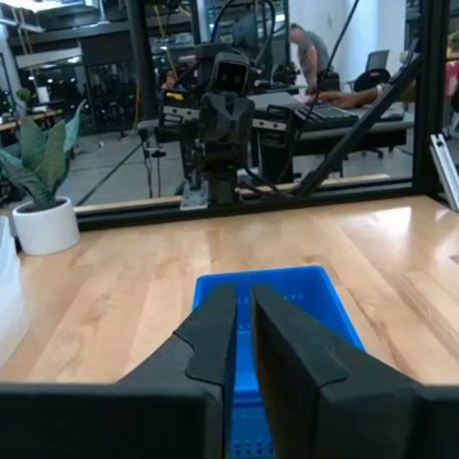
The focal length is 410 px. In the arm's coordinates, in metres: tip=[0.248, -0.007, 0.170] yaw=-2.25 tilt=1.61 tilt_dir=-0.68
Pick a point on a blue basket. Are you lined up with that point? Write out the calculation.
Blue basket: at (302, 284)
Where the gripper would land if it went straight down: below the image
Offset right in the image ≈ 0.062 m
Offset up in the image ≈ 0.237 m
Image right, in the arm's axes = (cos(yaw), sin(yaw)) = (cos(-2.25), sin(-2.25)) = (-0.628, -0.778)
Image up, in the arm's axes = (-sin(yaw), cos(yaw)) = (0.778, -0.628)
Move = offset right * image right + offset up * image up = 0.062 * (-0.628, -0.778) + 0.237 * (0.778, -0.628) = (0.145, -0.197) m
New position = tip + move = (0.248, -0.007) + (0.145, -0.197) = (0.393, -0.204) m
Length of the move = sqrt(0.145^2 + (-0.197)^2) = 0.245 m
Lined up (within 0.02 m)? 0.245 >= 0.02, so no
